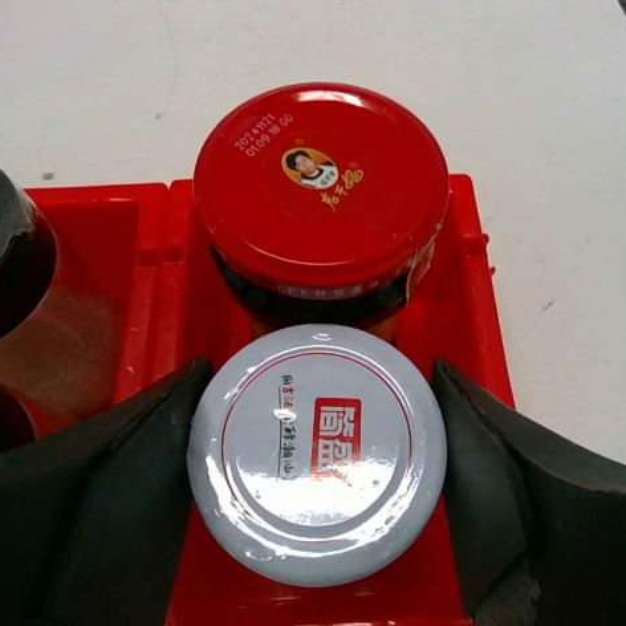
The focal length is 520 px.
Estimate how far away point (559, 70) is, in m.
0.34
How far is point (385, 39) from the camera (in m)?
0.35
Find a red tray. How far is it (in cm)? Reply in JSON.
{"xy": [451, 324], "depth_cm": 20.9}
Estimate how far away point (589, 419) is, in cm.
24.4
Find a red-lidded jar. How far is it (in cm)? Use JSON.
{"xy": [321, 181], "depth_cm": 13.0}
